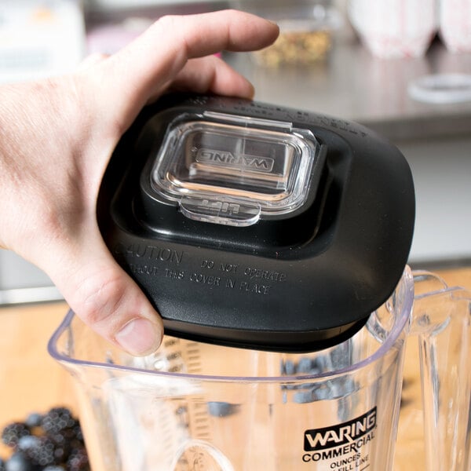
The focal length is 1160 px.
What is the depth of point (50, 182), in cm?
52.2
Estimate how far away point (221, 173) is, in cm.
55.3
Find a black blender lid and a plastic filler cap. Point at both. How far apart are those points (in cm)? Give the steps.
Black blender lid: at (257, 220), depth ≈ 52.2 cm
Plastic filler cap: at (234, 169), depth ≈ 55.3 cm
Offset in the image plane ≈ 2.7 cm
Depth offset = 55.3 - 52.2 = 3.1 cm
Distance = √(offset in the image plane² + depth offset²) = √(2.7² + 3.1²) = 4.1 cm
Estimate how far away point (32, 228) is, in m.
0.51
